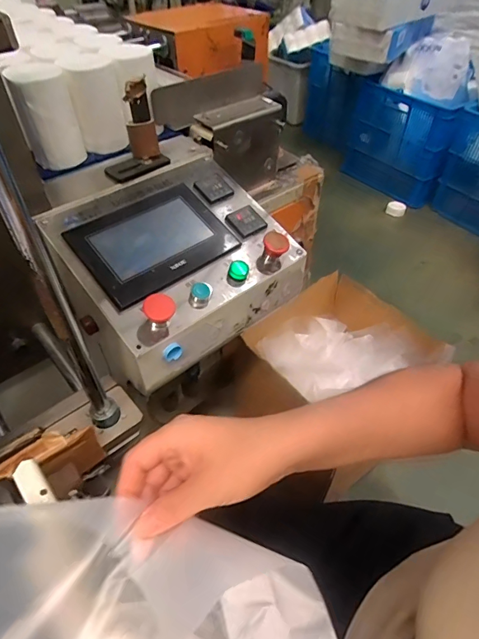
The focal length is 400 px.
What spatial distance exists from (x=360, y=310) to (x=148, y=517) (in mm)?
951

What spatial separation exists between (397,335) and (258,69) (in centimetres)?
68.1

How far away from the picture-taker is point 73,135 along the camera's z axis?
2.118 feet

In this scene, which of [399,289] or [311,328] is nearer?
[311,328]

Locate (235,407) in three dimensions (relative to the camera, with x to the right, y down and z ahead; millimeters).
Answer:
(-10, 243, 1121)

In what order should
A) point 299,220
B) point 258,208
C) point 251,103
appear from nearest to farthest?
point 258,208 → point 251,103 → point 299,220

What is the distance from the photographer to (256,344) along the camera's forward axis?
1.053m

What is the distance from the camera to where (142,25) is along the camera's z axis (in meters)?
1.052

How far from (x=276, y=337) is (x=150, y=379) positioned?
0.580 m

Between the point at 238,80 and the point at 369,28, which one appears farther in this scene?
the point at 369,28

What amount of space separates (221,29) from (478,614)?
1205 mm

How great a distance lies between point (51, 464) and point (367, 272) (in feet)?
6.282

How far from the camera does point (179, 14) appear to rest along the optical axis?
1.116 metres

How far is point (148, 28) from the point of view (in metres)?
1.042

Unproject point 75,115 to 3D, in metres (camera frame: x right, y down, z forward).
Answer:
(-0.259, -0.322, 0.639)

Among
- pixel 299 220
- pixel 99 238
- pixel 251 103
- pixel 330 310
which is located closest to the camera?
pixel 99 238

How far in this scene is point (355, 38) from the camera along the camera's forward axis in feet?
6.449

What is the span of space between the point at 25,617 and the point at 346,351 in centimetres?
88.2

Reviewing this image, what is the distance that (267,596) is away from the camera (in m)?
0.258

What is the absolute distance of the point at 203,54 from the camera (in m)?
1.086

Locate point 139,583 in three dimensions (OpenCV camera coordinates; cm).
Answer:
(-6.3, 16.7, 25.5)

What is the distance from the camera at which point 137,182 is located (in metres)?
0.633

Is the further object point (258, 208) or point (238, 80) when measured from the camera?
point (238, 80)
